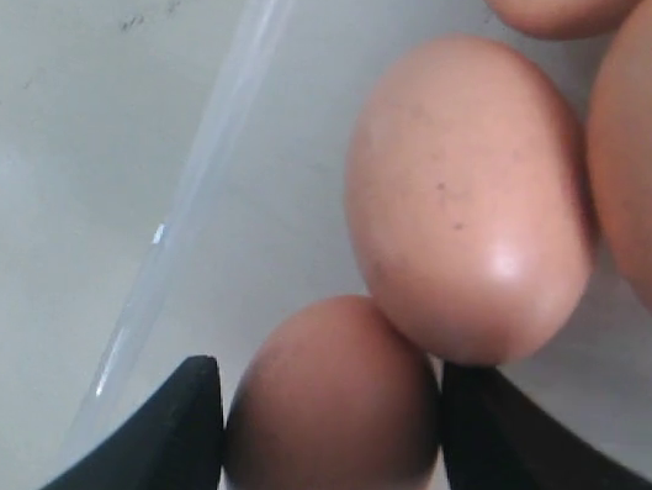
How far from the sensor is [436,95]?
0.097 meters

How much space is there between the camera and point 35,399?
0.259 meters

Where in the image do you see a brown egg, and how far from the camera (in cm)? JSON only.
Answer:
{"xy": [330, 431], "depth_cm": 9.9}

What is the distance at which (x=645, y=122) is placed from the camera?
77 mm

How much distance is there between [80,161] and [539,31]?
19.7 centimetres

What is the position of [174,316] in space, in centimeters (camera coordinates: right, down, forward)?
(-5.1, 2.4, 20.4)

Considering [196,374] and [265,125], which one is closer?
[196,374]

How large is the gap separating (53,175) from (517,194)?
0.726 feet

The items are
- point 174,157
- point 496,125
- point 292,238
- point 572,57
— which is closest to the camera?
point 496,125

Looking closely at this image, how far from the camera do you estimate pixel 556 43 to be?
0.417 ft

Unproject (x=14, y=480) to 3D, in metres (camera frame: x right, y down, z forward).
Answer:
(-0.135, 0.102, 0.268)

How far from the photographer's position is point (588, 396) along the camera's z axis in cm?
12.3

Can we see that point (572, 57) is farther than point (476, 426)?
Yes

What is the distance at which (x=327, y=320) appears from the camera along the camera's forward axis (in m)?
0.111

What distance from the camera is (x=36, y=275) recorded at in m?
0.263

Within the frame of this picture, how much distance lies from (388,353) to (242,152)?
101mm

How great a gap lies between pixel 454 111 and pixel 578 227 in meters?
0.026

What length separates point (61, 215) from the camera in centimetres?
25.2
